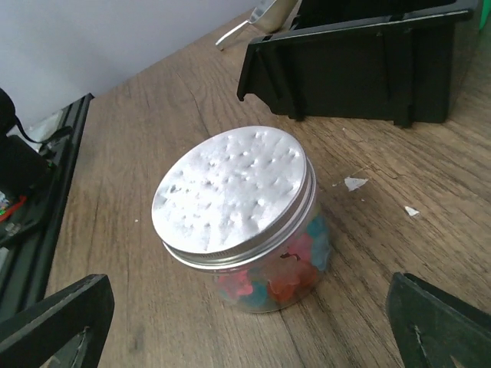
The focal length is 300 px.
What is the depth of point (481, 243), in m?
0.15
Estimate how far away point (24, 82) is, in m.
0.59
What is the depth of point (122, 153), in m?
0.37
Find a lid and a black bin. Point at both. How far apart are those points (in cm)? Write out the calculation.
Lid: at (234, 187), depth ≈ 14.3 cm
Black bin: at (364, 59), depth ≈ 19.3 cm
Gap in the image plane ≈ 11.7 cm
Depth gap = 19.3 − 14.3 = 5.0 cm
Total distance = √(gap in the image plane² + depth gap²) = √(11.7² + 5.0²) = 12.7 cm
